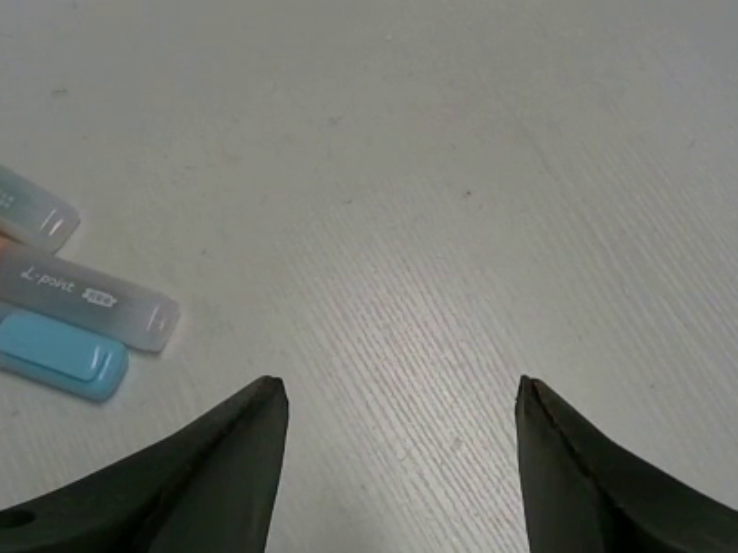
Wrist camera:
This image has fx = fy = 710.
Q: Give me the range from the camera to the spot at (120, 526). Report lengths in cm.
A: around 7.5 cm
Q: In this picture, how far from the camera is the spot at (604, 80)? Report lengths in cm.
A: around 34.9 cm
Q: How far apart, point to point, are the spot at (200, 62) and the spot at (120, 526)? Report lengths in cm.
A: around 30.0 cm
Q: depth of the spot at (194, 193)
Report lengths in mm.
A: around 318 mm
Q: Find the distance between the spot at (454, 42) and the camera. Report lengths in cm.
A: around 35.3 cm
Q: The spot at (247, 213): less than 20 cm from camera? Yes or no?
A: no
